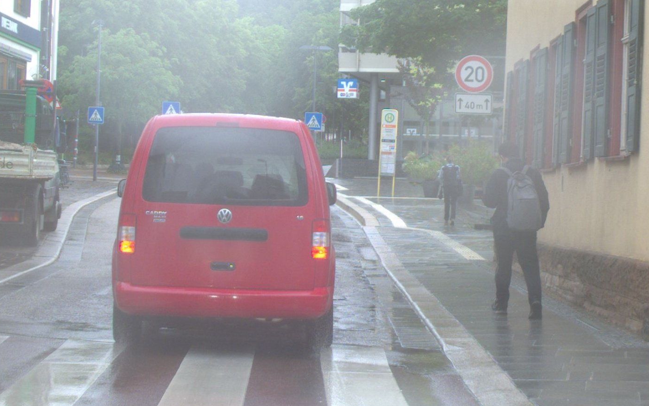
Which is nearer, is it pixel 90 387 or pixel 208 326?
pixel 90 387

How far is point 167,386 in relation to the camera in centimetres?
1042

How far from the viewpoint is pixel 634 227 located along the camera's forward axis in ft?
47.2

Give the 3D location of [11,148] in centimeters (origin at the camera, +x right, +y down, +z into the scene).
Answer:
(-469, -81, 2383)

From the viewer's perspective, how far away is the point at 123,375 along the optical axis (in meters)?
11.2

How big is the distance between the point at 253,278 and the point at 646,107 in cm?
407

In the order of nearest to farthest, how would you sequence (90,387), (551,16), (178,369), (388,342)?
(90,387), (178,369), (388,342), (551,16)

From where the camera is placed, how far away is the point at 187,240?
1164cm

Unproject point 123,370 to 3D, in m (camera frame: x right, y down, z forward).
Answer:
(-1.41, 1.16, 11.21)

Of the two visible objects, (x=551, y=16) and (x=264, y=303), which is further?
(x=551, y=16)

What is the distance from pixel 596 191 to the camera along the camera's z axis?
54.2 ft

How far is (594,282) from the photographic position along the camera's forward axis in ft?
52.7

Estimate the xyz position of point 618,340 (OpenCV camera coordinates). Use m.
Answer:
(2.40, 1.11, 13.08)

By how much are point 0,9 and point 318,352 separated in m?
28.8

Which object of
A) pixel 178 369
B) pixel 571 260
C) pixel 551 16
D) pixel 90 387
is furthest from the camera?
pixel 551 16

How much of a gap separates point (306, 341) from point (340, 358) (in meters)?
0.29

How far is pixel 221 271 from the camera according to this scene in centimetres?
1160

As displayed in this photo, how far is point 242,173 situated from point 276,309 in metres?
1.02

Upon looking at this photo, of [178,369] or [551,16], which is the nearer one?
[178,369]

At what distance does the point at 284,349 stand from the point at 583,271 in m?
5.81

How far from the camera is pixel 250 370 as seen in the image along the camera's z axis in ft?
37.8

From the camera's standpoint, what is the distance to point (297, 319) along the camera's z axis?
11600 mm

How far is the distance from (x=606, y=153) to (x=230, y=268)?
220 inches
